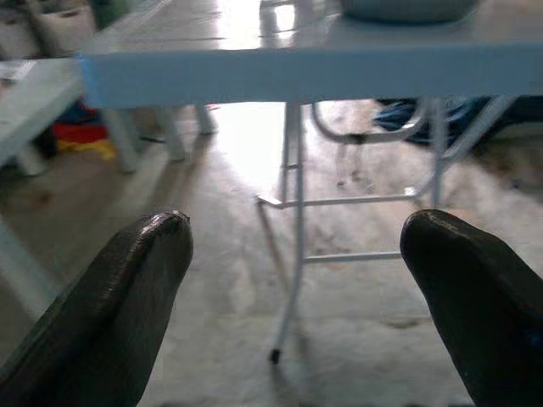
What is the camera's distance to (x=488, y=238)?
3.07 inches

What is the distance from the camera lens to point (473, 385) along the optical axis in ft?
0.25

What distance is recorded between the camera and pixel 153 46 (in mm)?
281

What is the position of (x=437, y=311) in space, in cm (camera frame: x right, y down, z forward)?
(4.1, 2.7, 8.7)

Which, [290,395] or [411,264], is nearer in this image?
[411,264]

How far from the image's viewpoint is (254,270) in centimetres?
102.0

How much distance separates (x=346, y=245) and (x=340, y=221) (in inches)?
4.21

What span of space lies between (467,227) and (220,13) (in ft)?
1.23

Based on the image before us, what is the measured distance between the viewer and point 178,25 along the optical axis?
338 millimetres

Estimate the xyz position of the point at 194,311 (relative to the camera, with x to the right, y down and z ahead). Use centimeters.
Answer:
(-21.3, 29.2, 92.6)

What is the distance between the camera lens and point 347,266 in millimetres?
1021

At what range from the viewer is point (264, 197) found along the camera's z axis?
1.24 meters

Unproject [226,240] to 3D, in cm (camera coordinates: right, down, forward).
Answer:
(-15.2, 12.1, 111.9)

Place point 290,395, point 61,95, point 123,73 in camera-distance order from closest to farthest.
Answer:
point 123,73, point 290,395, point 61,95

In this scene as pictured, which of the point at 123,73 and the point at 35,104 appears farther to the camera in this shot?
the point at 35,104

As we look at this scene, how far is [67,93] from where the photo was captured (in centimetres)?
101.0

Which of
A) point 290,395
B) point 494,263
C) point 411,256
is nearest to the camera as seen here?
point 494,263

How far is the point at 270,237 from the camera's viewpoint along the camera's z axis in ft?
3.68

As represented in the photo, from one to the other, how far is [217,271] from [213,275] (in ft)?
0.05

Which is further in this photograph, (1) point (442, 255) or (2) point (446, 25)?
(2) point (446, 25)

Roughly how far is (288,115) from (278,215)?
570 mm

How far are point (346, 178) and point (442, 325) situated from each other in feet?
4.25

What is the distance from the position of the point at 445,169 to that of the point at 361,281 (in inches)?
14.84
